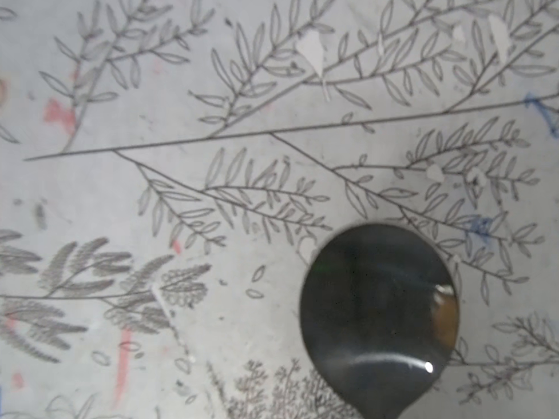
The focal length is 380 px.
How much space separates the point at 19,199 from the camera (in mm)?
129

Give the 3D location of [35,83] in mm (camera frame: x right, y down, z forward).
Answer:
(-60, -30, 124)

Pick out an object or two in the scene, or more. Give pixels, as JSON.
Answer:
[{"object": "dark spoon", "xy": [378, 315]}]

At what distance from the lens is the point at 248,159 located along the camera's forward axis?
107 millimetres

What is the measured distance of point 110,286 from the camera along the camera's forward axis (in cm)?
12.2

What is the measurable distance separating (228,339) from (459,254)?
67mm

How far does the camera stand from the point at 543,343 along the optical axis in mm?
85

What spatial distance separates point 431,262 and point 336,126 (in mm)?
40

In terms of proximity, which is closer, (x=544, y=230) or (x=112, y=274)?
(x=544, y=230)

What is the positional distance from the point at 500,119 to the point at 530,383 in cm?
6.5

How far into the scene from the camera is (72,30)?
120mm

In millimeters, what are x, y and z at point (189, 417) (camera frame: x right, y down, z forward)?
(-25, 57, 118)

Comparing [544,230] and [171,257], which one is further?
[171,257]

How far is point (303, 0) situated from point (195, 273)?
0.071m

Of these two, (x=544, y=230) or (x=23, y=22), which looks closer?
(x=544, y=230)

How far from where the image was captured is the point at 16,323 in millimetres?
133

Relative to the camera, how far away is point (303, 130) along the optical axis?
0.102 meters

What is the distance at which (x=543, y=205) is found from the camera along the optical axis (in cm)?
8.3
